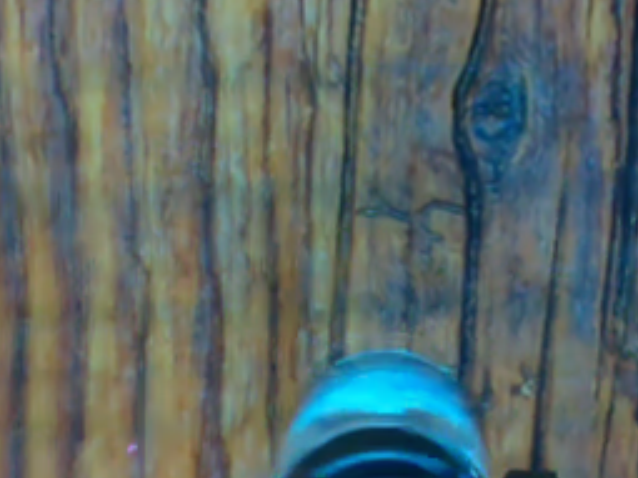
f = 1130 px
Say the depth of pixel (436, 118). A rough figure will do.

38 cm.

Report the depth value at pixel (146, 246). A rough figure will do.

39 cm.

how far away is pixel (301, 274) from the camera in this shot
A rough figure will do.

39 cm.

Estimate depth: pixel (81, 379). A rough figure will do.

40 cm.

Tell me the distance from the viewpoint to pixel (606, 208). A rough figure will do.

38 cm.

